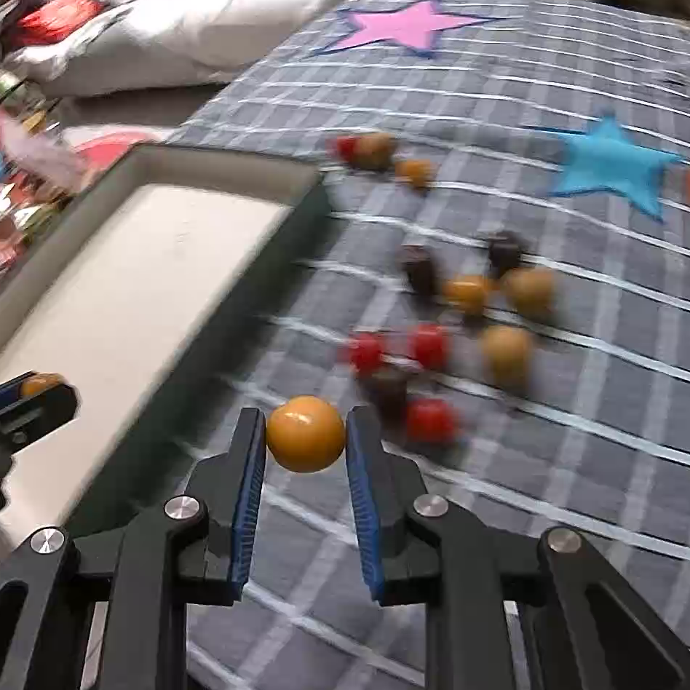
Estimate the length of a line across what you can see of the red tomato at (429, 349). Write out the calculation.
Physical size ≈ 2.2 cm
Edge pixels: (429, 323), (429, 370)
Size in pixels = 370 - 323 = 47 px
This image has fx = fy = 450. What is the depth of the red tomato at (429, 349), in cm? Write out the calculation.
Depth = focal length × physical size / size in pixels = 450 × 2.2 / 47 = 21.1 cm
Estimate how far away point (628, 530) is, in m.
0.134
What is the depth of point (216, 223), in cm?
31.4
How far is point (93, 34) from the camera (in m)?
1.646
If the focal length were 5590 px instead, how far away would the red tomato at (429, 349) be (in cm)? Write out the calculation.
Depth = focal length × physical size / size in pixels = 5590 × 2.2 / 47 = 261.7 cm
